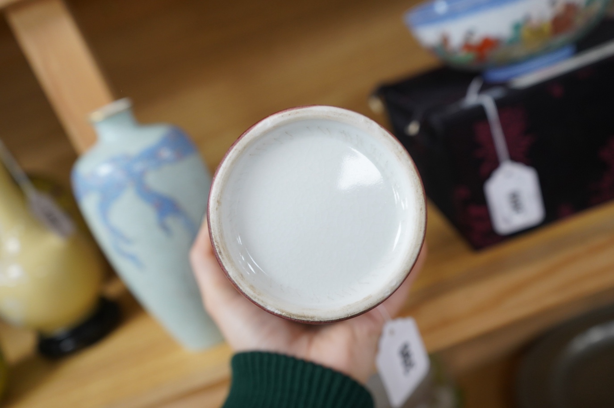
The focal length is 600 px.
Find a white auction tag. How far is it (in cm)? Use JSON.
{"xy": [514, 197], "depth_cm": 41.1}
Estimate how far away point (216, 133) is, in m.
0.528
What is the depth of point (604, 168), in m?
0.416
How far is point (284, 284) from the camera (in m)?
0.242
